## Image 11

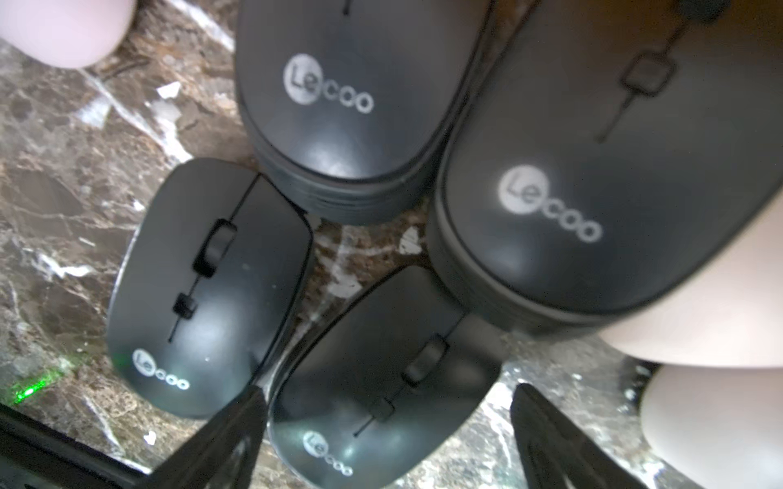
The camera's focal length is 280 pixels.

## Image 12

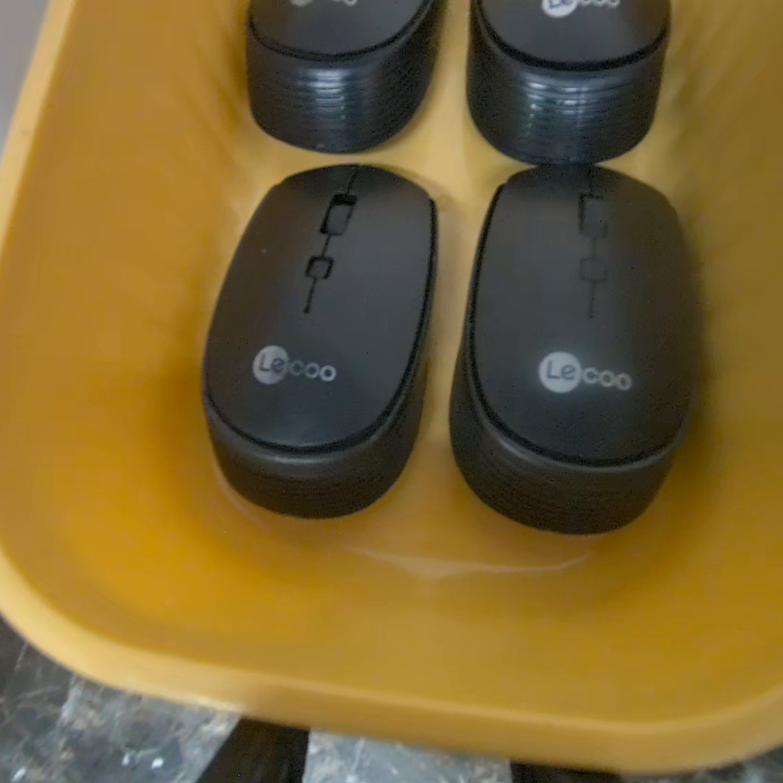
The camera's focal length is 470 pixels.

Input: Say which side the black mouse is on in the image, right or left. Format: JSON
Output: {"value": "right"}
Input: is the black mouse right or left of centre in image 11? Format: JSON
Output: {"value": "left"}
